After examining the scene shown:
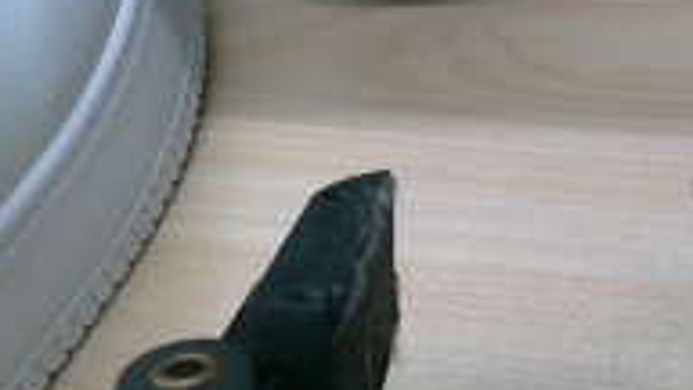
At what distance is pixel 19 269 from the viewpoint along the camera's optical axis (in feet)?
0.50

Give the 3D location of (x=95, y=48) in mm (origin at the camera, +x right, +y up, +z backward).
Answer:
(-51, 31, -174)

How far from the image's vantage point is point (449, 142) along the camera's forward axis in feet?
0.55

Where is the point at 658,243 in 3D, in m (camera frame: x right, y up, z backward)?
(0.056, -0.009, -0.134)

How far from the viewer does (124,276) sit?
6.79 inches

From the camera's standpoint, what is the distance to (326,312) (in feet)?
0.24

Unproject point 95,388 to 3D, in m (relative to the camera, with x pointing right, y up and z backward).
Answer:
(-0.045, -0.036, -0.157)

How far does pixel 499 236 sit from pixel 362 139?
4.4 centimetres

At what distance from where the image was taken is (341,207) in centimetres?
9.3

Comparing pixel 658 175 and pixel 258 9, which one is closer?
pixel 658 175

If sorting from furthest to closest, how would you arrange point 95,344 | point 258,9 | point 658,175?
point 258,9 → point 95,344 → point 658,175

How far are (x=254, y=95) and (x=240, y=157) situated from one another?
0.069ft

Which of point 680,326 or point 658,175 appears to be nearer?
point 680,326

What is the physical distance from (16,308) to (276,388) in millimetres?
93

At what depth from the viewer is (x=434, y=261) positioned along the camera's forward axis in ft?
0.49

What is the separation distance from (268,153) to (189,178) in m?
0.02

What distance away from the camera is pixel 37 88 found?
0.16m

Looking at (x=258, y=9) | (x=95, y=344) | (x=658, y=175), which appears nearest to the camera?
(x=658, y=175)

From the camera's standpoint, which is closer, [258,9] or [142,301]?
[142,301]

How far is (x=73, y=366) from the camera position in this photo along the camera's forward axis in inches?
6.40

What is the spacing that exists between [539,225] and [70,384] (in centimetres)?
9.3

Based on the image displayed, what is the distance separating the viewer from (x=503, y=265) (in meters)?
0.14

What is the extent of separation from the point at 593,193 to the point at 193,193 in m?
0.09
